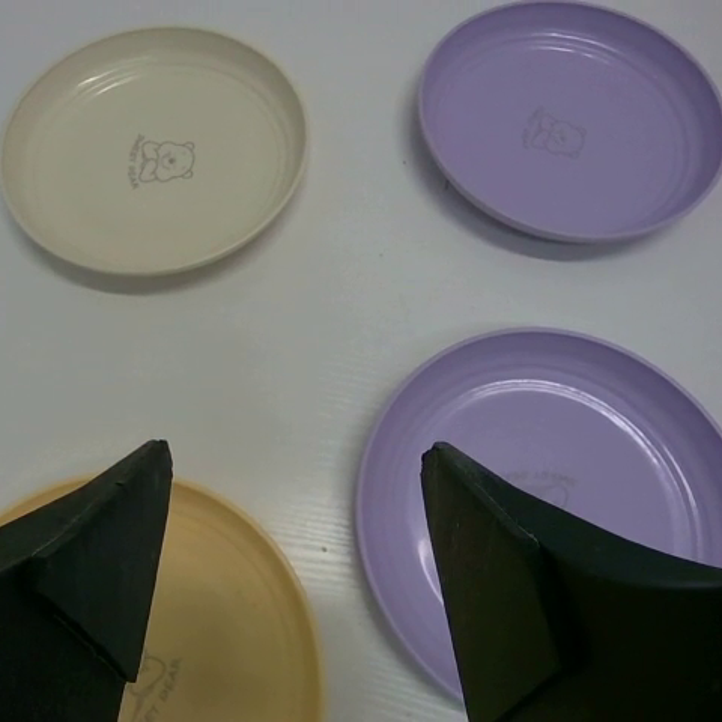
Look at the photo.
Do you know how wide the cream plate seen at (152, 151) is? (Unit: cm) about 19.7 cm
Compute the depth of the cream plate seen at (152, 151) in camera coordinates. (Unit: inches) about 15.6 in
